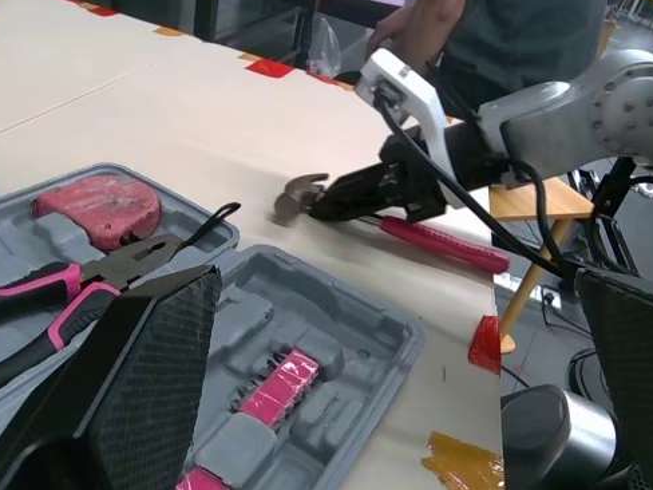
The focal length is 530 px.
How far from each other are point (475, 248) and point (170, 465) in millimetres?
353

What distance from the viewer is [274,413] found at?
233mm

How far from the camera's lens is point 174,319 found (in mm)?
81

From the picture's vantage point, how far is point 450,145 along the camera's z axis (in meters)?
0.35

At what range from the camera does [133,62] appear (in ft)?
1.88

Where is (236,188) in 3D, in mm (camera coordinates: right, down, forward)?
(-68, -44, 406)

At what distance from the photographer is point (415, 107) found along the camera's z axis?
1.080ft

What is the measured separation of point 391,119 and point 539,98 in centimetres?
9.4

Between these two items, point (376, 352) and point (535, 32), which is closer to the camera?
point (376, 352)

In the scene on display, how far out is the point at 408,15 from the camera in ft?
3.26

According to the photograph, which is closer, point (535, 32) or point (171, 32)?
point (171, 32)

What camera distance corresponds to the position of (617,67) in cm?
29.2

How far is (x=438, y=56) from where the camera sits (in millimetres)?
985

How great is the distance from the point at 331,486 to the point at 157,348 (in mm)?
163

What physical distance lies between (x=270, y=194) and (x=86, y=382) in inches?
13.92

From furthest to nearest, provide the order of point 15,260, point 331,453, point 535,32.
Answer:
point 535,32 > point 15,260 > point 331,453

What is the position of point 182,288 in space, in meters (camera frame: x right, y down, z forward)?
(-0.023, 0.007, 0.086)

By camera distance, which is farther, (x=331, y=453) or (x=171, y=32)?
(x=171, y=32)

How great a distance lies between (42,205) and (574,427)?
380 mm

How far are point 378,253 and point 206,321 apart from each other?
11.51 inches

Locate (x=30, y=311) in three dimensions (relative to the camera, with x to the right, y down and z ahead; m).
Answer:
(-0.144, 0.032, 0.261)

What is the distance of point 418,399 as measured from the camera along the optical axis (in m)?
0.28

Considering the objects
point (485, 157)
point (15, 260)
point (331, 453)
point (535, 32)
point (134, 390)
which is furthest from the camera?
point (535, 32)
